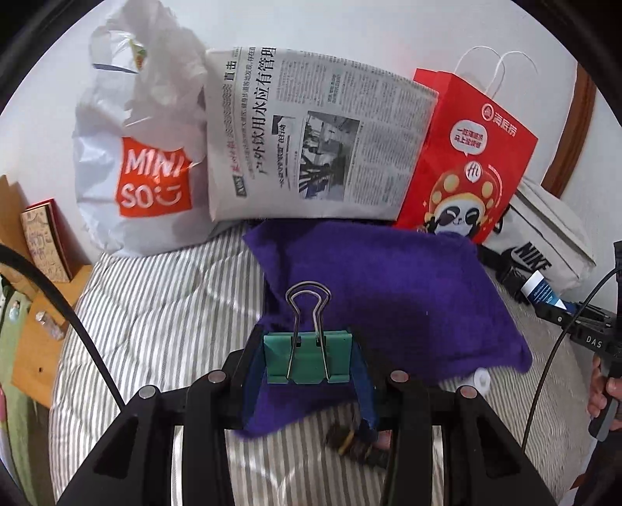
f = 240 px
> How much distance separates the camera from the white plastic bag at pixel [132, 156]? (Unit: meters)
0.166 meters
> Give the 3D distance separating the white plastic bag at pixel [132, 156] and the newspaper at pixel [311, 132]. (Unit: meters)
0.190 meters
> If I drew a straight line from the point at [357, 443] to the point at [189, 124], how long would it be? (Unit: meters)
0.297 meters
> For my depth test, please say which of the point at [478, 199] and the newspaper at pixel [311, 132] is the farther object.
The point at [478, 199]
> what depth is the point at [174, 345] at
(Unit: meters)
0.200 meters
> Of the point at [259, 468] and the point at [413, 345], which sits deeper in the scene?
The point at [413, 345]
